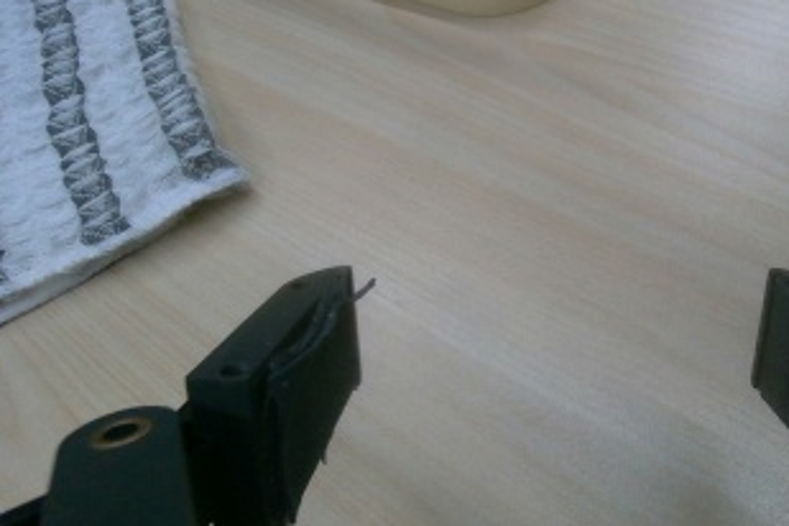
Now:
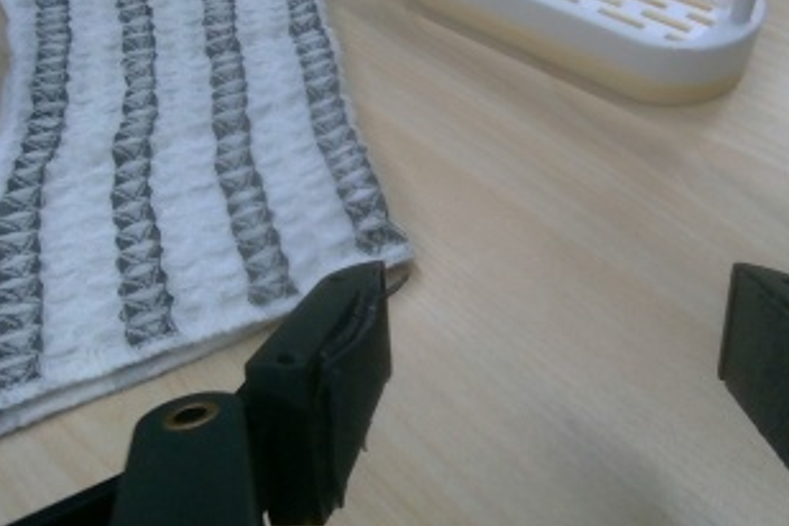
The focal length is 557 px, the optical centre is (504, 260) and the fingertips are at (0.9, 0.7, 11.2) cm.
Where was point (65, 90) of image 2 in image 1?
out of view
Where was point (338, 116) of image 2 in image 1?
[170, 65]
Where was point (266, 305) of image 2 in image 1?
[100, 243]
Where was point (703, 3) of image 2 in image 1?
out of view
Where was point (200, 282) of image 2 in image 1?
[33, 233]
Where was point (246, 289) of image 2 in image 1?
[78, 232]
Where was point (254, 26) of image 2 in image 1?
out of view
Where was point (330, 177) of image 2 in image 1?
[159, 118]
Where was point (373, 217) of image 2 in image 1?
[199, 146]
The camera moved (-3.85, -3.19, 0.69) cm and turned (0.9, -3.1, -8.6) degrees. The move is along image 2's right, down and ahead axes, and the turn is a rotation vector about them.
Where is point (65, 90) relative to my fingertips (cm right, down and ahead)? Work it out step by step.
Match in image 1: out of view, so can't triangulate
Estimated depth ~ 22.3 cm
Right of the camera ~ -17.8 cm
Down from the camera ~ -6.9 cm
Offset = (right, down, depth) - fingertips = (-17.8, -6.9, 22.3) - (0.9, 0.7, 11.2) = (-18.7, -7.6, 11.1) cm
Would closing now pinch that exact spot? no
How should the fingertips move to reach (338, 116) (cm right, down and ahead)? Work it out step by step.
Match in image 1: (170, 65)
Lens distortion: small
With the camera's turn undone = (170, 65) rotated by (-0.9, 3.1, 8.6) degrees = (242, 36)
Parallax in x = 242 - 338 = -96 px
Pixels from centre = 242 - 504 = -262 px
Depth = (focal length * move right - pixels from centre * move ahead) / parallax = (557 * (-3.85) - (-262) * 0.69) / (-96) = (-2144.45 - (-180.78)) / (-96) = -1963.67 / (-96) = 20.5 cm
Right of the camera = (x - centre x) * depth / focal length = (338 - 504) * 20.5 / 557 = -6.1 cm
Down from the camera = (y - centre y) * depth / focal length = (116 - 260) * 20.5 / 557 = -5.3 cm
Offset = (right, down, depth) - fingertips = (-6.1, -5.3, 20.5) - (0.9, 0.7, 11.2) = (-7.0, -6.0, 9.3) cm
Would closing now pinch that exact spot? no
